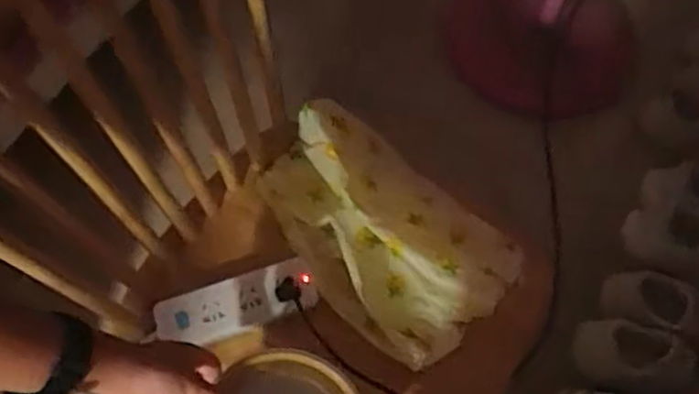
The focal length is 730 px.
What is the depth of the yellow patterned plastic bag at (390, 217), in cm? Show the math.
Opposite edges: (280, 157), (483, 317)
Physical span ≈ 29.6 cm
Span in pixels = √((483 - 280)² + (317 - 157)²) = 258 px
Distance = focal length × physical span / span in pixels = 730 × 29.6 / 258 = 83.8 cm
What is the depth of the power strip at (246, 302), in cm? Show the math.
Opposite edges: (155, 337), (313, 285)
Physical span ≈ 18.3 cm
Span in pixels = √((313 - 155)² + (337 - 285)²) = 166 px
Distance = focal length × physical span / span in pixels = 730 × 18.3 / 166 = 80.5 cm
